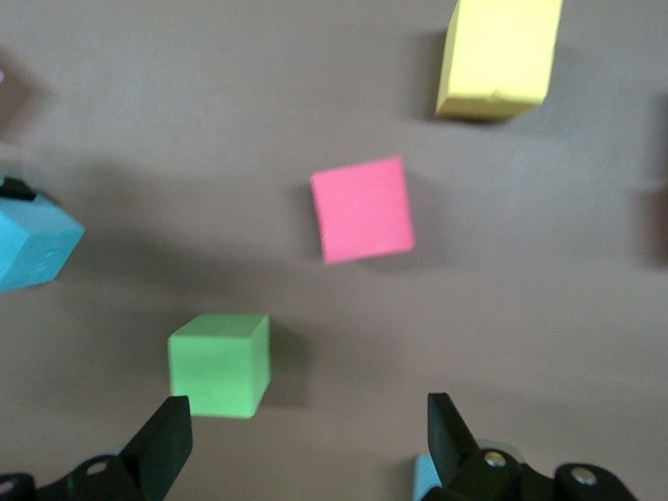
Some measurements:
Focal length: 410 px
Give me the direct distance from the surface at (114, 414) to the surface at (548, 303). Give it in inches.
15.3 inches
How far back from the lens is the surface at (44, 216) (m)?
0.323 metres
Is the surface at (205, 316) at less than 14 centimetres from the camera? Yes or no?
no
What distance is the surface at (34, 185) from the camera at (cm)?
35.2 centimetres
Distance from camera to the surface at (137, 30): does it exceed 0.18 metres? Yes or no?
yes
